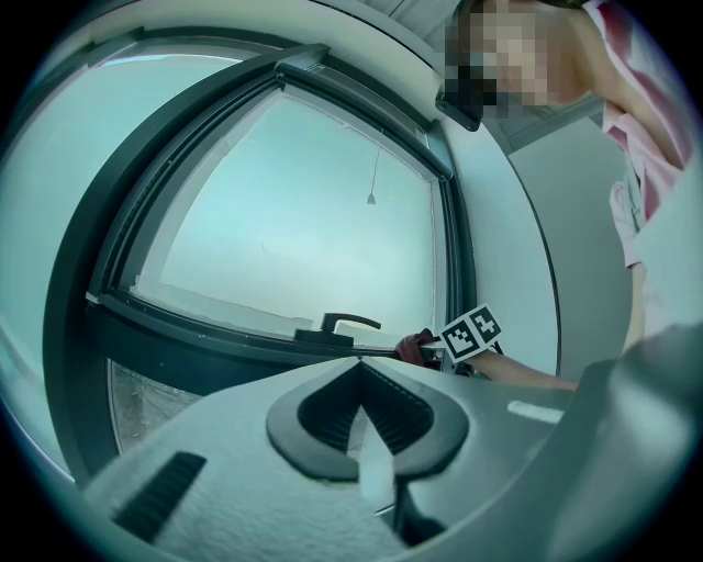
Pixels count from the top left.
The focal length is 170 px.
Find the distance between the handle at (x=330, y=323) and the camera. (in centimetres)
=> 31.2cm
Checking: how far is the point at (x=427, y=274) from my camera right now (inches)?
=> 21.7in
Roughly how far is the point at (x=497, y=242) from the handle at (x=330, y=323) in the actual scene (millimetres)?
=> 618mm
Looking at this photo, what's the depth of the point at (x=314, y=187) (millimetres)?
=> 387mm
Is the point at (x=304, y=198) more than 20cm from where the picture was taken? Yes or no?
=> yes
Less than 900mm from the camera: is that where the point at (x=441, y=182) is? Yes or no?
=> yes
